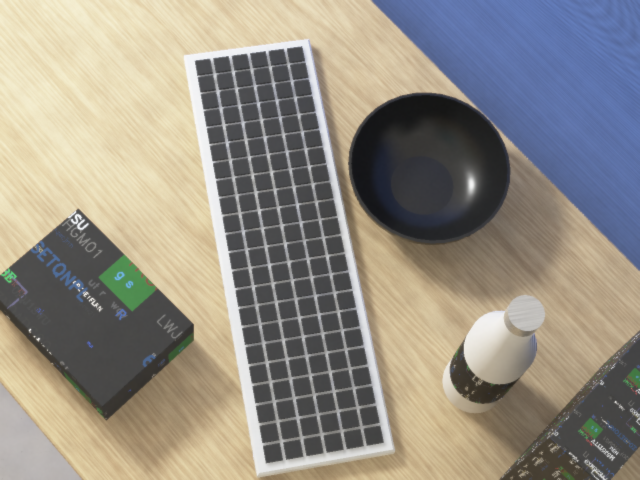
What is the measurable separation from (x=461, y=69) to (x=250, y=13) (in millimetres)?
381

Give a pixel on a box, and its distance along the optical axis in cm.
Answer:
(93, 313), 125.1 cm

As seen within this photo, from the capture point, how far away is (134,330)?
1.249m

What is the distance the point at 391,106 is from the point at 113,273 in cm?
32.1

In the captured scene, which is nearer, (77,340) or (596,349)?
(77,340)

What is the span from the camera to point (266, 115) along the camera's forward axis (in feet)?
4.508

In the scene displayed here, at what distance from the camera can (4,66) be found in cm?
138.8

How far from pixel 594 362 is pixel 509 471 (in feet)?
0.562

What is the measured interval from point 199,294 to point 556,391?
0.356 m

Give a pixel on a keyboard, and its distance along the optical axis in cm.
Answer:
(286, 260), 132.5 cm

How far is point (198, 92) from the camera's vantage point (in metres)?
1.380

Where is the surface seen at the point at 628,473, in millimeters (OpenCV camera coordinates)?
(291, 221, 1297)

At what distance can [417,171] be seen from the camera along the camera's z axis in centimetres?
138.0

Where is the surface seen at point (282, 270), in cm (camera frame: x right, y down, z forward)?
(-3.6, 2.9, 132.0)

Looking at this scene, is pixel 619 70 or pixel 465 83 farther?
pixel 465 83

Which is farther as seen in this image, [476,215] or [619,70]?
[619,70]

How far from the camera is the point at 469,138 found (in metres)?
1.376

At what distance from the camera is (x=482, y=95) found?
1.718 m

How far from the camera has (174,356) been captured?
1.294m
